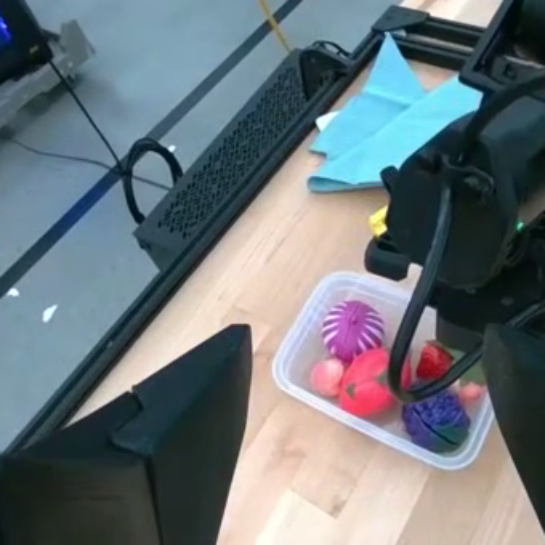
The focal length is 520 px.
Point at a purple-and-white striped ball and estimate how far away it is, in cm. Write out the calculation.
Position in the image: (355, 326)
Endpoints: (324, 343), (379, 314)
Size in the image = √((379 - 324)² + (343 - 314)²) = 62 px
True size ≈ 5.5 cm
Distance = focal length · true size / size in the image = 520 · 5.5 / 62 = 46.1 cm
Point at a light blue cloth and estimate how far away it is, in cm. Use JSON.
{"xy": [350, 170], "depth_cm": 57.7}
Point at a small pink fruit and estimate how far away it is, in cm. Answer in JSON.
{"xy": [329, 369], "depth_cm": 44.0}
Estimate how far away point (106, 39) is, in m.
2.467
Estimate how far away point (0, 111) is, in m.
2.124
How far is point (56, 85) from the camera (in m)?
2.307
